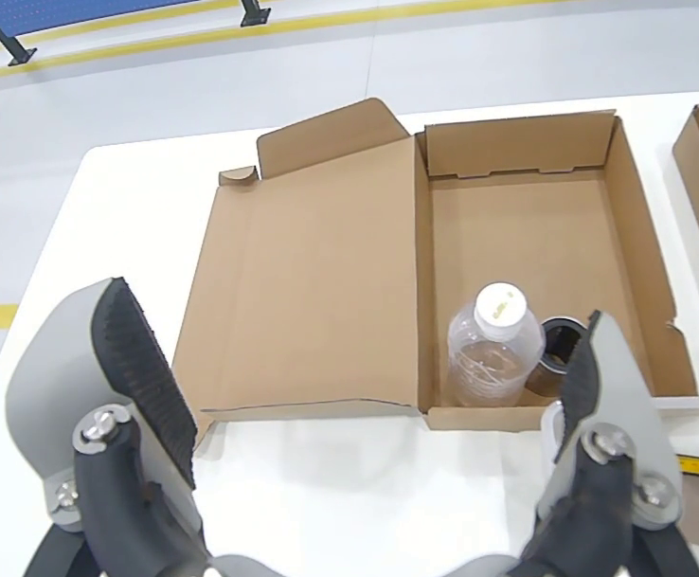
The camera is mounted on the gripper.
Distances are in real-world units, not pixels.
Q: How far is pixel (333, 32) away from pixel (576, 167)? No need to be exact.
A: 2.0 m.
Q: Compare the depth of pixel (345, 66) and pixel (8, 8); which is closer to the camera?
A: Pixel (345, 66).
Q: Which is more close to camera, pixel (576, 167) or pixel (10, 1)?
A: Pixel (576, 167).
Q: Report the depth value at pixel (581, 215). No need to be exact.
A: 0.5 m.
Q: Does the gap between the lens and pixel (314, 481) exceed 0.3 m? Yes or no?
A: Yes.
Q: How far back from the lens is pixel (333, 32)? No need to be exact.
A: 2.2 m.
